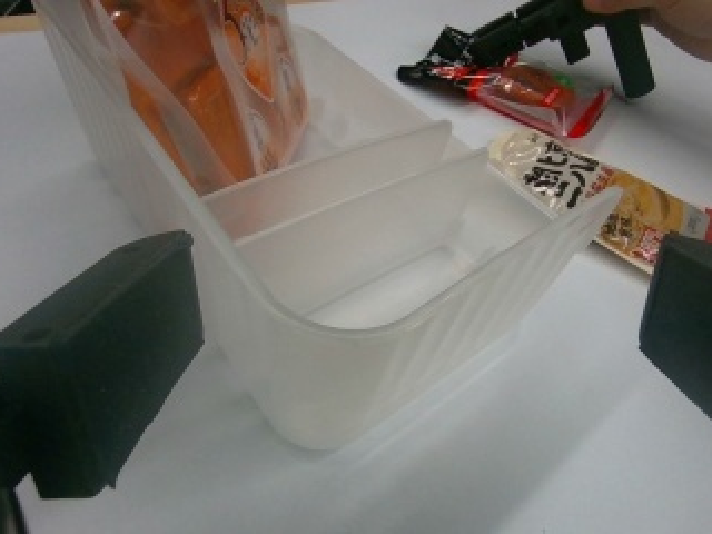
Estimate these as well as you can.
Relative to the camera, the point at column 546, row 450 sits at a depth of 18.6 cm.
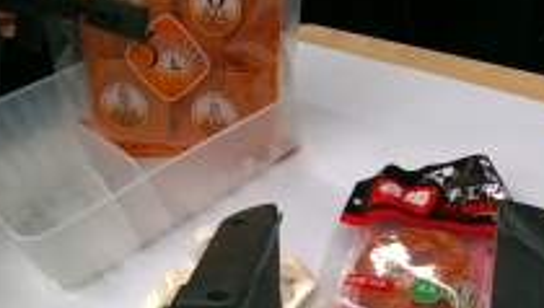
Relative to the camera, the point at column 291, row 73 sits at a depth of 44.5 cm.
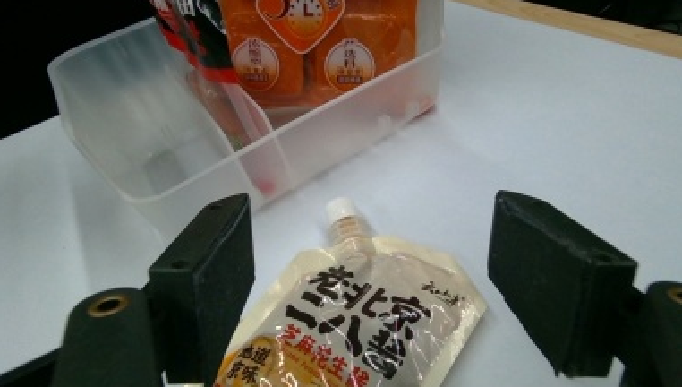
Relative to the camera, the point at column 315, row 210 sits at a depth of 24.1 cm.
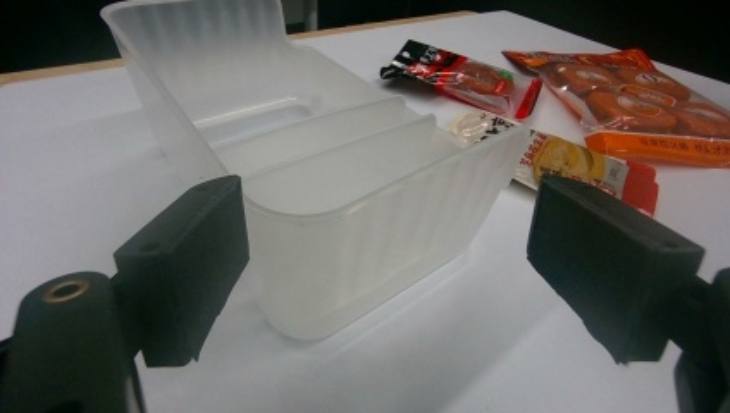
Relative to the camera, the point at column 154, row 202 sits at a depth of 23.7 cm.
